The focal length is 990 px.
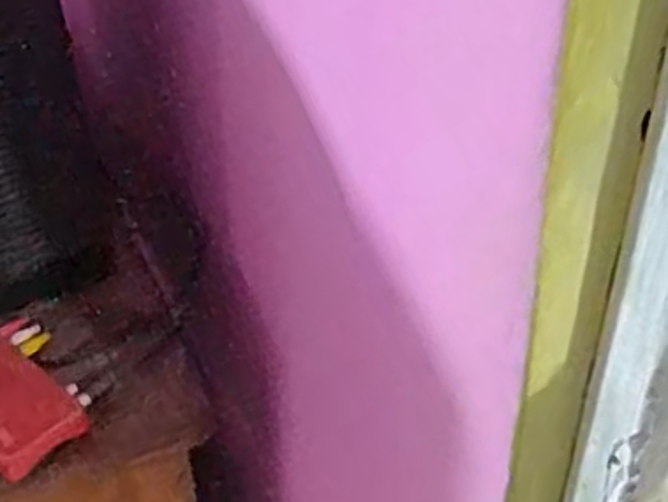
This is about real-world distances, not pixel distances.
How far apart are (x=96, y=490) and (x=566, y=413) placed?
0.416 meters

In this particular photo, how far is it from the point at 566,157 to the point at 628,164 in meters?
0.027

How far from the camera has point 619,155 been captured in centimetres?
36.4

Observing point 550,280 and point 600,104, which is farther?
point 550,280

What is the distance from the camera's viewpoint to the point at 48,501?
72.1 centimetres

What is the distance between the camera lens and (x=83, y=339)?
2.586 ft

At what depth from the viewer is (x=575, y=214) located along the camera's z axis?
14.93 inches

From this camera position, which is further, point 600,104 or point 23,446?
point 23,446

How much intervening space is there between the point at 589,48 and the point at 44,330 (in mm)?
559

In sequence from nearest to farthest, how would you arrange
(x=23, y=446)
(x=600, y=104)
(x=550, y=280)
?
(x=600, y=104), (x=550, y=280), (x=23, y=446)

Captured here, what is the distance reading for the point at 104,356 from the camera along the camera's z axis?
2.559ft

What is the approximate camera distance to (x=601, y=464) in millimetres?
452

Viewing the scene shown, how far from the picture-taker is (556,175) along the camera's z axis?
0.362m

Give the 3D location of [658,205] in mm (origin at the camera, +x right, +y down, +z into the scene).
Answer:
(117, -17, 363)

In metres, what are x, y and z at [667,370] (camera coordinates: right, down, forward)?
(0.131, 0.047, 0.398)

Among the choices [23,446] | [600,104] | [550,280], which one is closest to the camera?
[600,104]

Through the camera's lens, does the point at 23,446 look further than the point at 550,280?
Yes

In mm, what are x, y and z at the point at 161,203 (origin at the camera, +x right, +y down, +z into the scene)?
(-166, -46, 943)

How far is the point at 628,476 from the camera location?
44.2 cm

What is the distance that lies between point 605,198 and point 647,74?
0.052 metres

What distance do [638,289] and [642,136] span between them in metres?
0.063

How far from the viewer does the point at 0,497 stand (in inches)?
27.65
